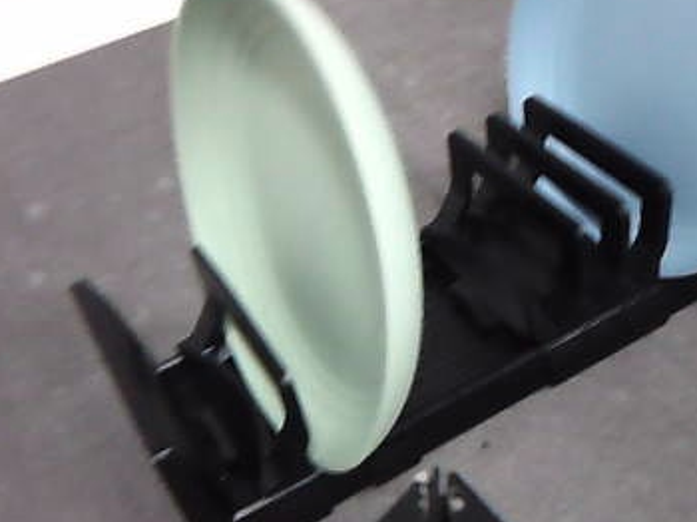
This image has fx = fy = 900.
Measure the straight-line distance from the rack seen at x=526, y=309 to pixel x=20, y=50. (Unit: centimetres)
approx. 50.6 centimetres
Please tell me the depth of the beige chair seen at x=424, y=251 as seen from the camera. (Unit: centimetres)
not in this picture
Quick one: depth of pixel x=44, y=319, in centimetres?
approx. 52.5 centimetres
